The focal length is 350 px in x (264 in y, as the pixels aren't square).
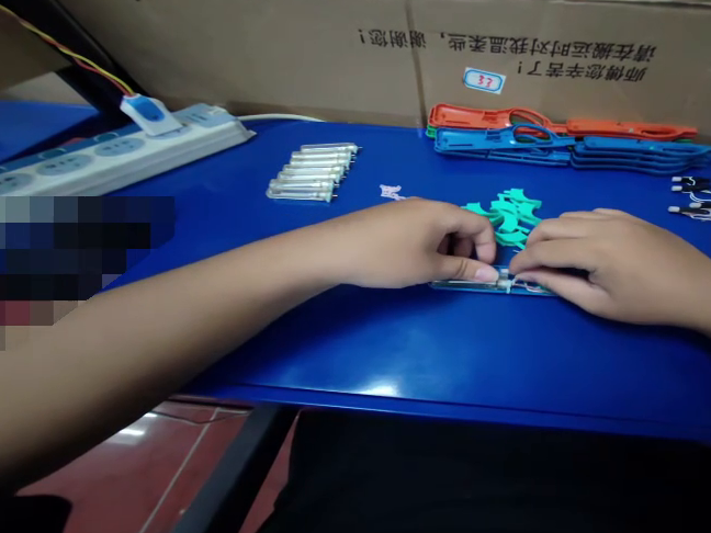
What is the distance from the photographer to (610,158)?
0.299 m

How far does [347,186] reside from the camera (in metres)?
0.372

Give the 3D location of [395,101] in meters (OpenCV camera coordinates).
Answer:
(0.041, -0.253, 0.399)

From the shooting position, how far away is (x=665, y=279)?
148 millimetres

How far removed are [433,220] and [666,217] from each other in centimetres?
23.3

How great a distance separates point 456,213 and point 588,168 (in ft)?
0.709

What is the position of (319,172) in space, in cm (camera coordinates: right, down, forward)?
(-3.5, -12.6, 38.2)

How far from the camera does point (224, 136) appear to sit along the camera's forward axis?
1.442ft

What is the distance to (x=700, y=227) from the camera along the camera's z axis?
0.234 meters

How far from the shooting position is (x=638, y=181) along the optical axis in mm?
285

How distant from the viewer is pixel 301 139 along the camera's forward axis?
0.444 m

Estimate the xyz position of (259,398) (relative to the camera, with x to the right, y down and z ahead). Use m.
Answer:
(-0.054, 0.107, 0.264)

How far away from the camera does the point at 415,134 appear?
16.42 inches

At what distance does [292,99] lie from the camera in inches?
17.82
